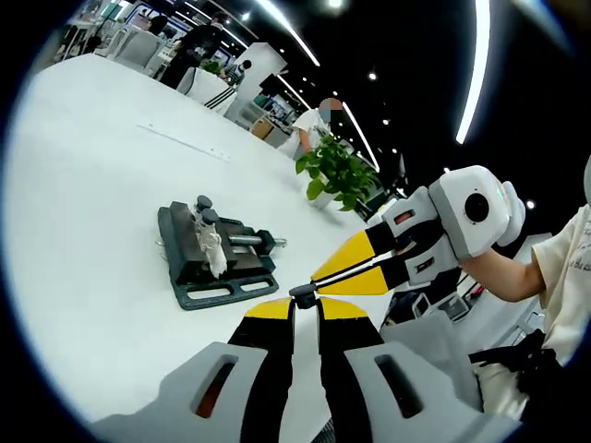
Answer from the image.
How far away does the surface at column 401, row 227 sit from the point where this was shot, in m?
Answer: 0.140 meters.
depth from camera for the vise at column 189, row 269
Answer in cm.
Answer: 15.0 centimeters.
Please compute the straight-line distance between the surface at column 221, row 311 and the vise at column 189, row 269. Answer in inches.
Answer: 2.3 inches.
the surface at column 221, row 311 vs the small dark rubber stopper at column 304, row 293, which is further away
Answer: The surface at column 221, row 311.
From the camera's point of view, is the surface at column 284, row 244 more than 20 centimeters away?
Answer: Yes.
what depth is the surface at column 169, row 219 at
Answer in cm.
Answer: 17.1 centimeters.
